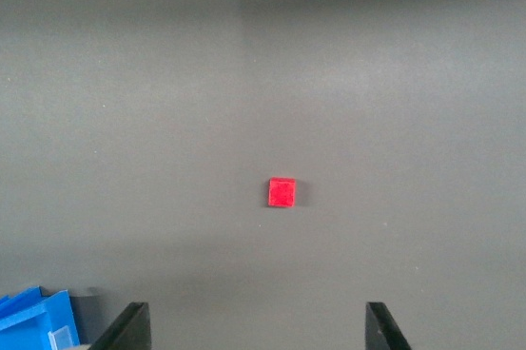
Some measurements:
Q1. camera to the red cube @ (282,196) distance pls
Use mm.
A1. 530

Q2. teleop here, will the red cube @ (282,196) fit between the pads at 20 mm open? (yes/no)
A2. no

